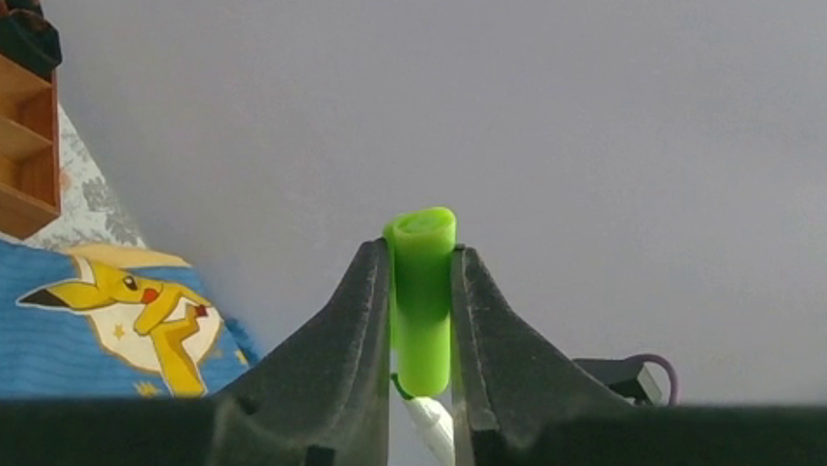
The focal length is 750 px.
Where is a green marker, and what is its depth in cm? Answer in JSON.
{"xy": [419, 233], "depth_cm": 13.4}
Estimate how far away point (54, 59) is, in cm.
77.6
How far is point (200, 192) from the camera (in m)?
0.921
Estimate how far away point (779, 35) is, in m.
0.788
